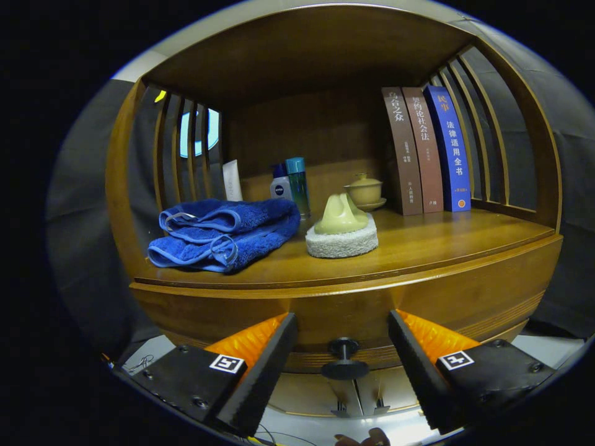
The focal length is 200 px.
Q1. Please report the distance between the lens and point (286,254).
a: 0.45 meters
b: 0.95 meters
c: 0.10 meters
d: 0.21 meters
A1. d

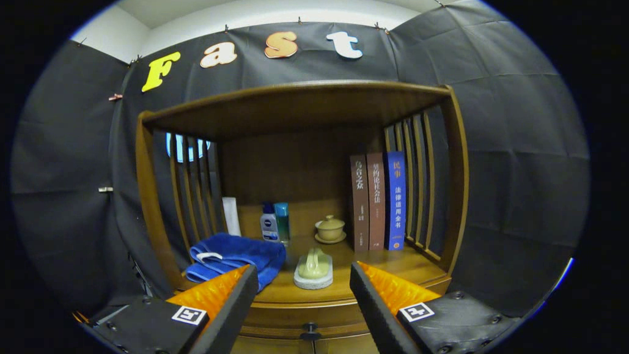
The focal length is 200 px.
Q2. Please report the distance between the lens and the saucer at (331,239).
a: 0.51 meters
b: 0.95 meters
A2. a

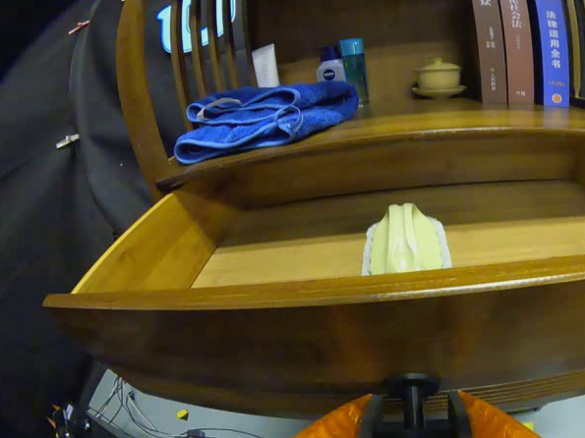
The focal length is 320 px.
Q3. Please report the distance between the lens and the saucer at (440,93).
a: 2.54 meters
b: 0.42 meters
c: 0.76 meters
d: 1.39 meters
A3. b

